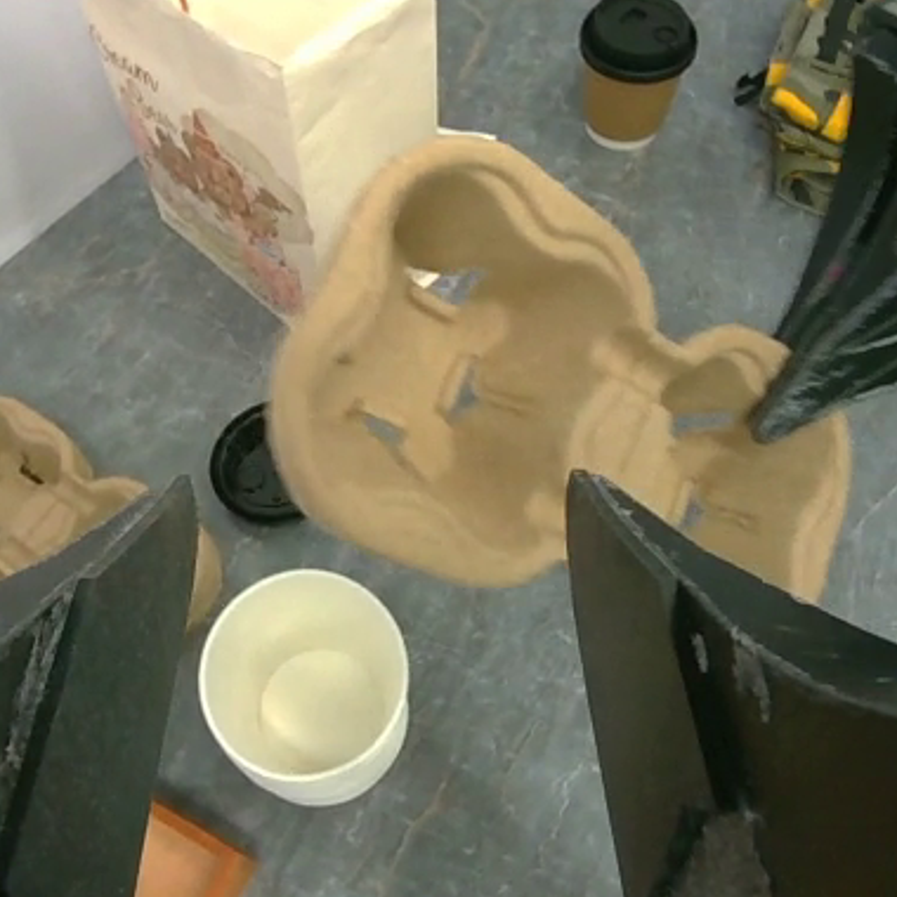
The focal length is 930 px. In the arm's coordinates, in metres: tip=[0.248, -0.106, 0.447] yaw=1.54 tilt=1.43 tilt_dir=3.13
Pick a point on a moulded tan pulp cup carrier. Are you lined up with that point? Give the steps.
Moulded tan pulp cup carrier: at (435, 421)
Where the gripper would land, going straight down: (465, 818)
Error right in the picture ≈ 0.005 m, ignoring height (the point only appears left of the landing spot because of the viewpoint)
Error up in the picture ≈ 0.072 m
Picture right, in the arm's axes = (cos(yaw), sin(yaw)) = (cos(1.54), sin(1.54)) = (0.031, 1.000)
Picture up, in the arm's axes = (-sin(yaw), cos(yaw)) = (-1.000, 0.031)
Move = error right × picture right + error up × picture up = 0.005 × (0.031, 1.000) + 0.072 × (-1.000, 0.031) = (-0.072, 0.007) m
Goal = tip + move = (0.248, -0.106) + (-0.072, 0.007) = (0.176, -0.099) m
Length of the move = √((-0.072)² + 0.007²) = 0.072 m
Lined up (within 0.02 m)? 0.072 ≥ 0.02, so no
